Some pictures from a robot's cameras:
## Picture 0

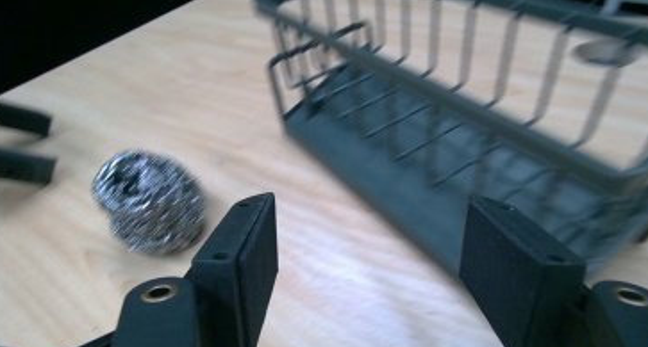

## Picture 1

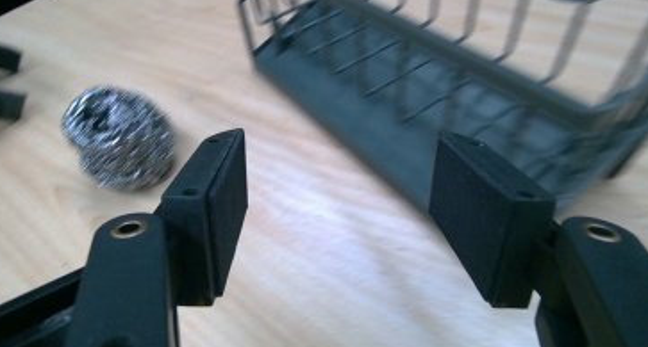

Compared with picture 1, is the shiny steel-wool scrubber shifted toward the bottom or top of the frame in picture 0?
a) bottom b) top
a) bottom
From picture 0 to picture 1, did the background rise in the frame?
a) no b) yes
b) yes
